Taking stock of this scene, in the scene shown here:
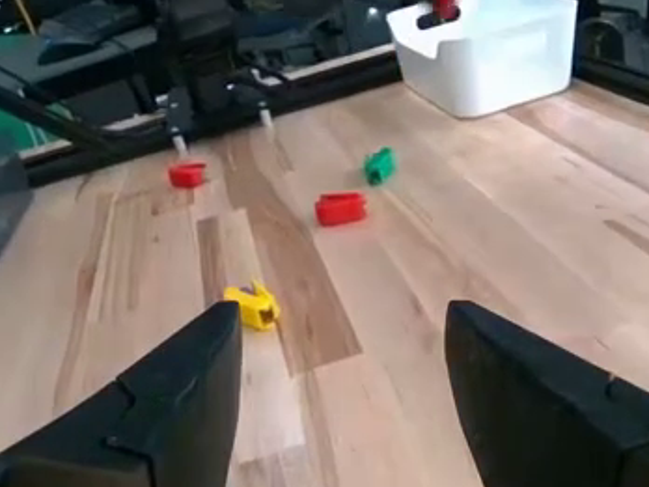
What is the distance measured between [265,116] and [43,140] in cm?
29.5

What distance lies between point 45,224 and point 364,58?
48.8cm

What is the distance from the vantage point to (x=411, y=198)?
484 millimetres

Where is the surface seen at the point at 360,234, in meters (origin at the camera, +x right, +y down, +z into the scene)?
(0.026, -0.007, 0.452)

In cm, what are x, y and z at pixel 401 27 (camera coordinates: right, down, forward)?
(9.1, -25.6, 70.8)

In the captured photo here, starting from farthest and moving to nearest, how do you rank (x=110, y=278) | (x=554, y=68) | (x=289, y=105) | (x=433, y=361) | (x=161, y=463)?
(x=289, y=105), (x=554, y=68), (x=110, y=278), (x=433, y=361), (x=161, y=463)

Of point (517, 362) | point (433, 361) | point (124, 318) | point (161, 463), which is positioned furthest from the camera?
point (124, 318)

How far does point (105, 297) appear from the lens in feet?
1.488

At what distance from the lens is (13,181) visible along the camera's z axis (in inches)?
24.86

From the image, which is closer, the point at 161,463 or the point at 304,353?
the point at 161,463

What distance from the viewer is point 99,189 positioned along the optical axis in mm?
655

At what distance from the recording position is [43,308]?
1.509 feet

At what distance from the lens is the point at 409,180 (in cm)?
51.1

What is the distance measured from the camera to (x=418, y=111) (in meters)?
0.641

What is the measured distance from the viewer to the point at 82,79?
1.029m

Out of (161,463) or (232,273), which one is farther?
(232,273)

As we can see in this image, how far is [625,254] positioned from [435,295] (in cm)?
11.4

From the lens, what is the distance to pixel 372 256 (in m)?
0.425

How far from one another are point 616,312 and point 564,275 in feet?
0.139

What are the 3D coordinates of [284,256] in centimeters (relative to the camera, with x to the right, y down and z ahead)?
(-3.0, 0.9, 45.0)

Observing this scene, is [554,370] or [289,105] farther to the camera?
[289,105]

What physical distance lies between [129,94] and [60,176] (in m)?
0.423

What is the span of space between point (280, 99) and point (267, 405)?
492 millimetres
